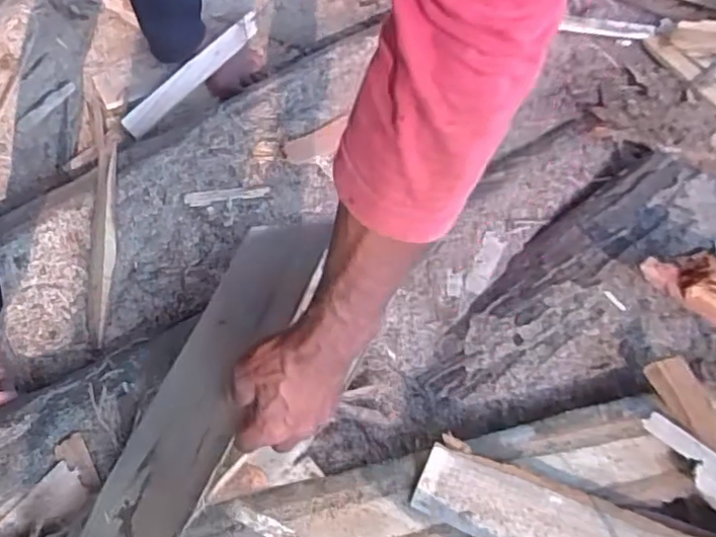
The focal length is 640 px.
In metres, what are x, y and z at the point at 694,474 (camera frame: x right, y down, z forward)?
(0.282, 0.183, 0.611)

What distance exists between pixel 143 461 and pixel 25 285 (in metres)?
0.348

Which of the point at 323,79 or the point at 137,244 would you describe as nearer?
the point at 137,244

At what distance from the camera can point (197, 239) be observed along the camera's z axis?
81.1 cm

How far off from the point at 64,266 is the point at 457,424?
50.9 cm

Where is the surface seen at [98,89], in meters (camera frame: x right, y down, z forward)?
(-0.449, -0.308, 1.072)

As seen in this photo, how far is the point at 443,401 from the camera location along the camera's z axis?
0.686 meters

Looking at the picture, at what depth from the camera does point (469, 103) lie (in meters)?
0.339

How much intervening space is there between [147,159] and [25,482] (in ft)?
1.579

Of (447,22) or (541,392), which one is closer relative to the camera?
(447,22)

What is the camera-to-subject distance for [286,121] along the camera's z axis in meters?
0.922

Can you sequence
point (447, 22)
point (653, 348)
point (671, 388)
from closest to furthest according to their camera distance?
point (447, 22) → point (671, 388) → point (653, 348)

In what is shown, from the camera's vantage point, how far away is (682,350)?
0.746 m

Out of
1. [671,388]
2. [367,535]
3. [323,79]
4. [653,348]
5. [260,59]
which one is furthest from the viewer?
[260,59]

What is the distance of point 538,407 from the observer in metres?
0.687

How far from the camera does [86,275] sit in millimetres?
765

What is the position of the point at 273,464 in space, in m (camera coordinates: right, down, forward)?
(-0.083, 0.190, 0.598)

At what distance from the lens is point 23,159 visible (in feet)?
3.318

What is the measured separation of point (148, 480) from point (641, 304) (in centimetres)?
53.9

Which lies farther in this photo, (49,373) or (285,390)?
(49,373)

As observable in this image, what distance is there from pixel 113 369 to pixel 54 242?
236 millimetres

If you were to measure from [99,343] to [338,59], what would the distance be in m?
0.568

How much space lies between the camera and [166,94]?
3.402 ft
